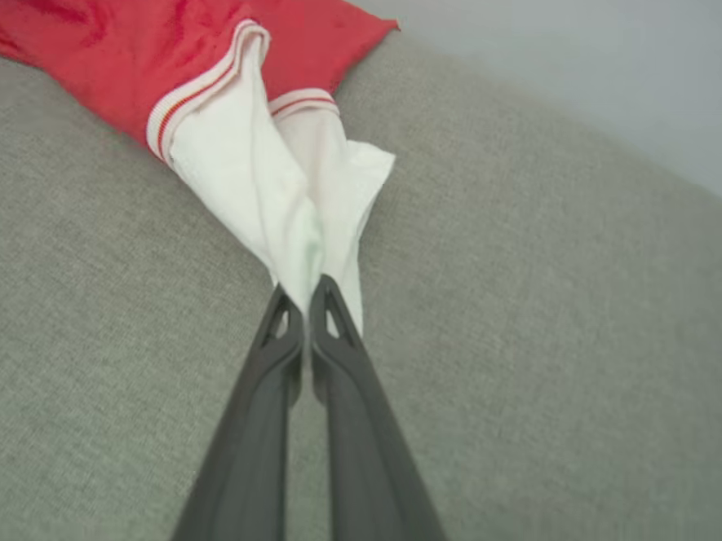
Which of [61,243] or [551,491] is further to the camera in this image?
[551,491]

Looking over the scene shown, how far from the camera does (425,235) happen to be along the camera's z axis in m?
0.231

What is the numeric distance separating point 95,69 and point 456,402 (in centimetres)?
24.4

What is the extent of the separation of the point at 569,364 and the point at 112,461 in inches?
8.88

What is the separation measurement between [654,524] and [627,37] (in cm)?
40.6

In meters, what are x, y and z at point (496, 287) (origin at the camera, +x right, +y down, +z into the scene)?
(0.074, 0.009, 0.233)

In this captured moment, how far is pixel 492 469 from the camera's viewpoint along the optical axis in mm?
190

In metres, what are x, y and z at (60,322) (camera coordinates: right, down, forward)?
(-0.128, 0.022, 0.152)

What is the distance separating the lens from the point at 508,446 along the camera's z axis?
198 mm

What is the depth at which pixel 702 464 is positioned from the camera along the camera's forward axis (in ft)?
0.769

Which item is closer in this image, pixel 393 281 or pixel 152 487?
pixel 152 487

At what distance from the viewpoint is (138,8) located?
0.174 metres

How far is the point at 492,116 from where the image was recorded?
0.307m

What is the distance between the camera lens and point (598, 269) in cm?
26.7

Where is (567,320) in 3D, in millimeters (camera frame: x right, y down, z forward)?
(115, 28, 240)

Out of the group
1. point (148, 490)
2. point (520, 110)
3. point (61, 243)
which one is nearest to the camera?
point (148, 490)

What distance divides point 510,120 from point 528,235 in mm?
107

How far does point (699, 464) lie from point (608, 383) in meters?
0.067

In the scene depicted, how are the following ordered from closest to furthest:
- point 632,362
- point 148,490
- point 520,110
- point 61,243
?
point 148,490 → point 61,243 → point 632,362 → point 520,110

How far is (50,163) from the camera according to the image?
177 mm

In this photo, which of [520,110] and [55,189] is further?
[520,110]

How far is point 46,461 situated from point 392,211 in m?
0.200

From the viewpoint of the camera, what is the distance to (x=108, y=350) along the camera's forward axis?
0.154m
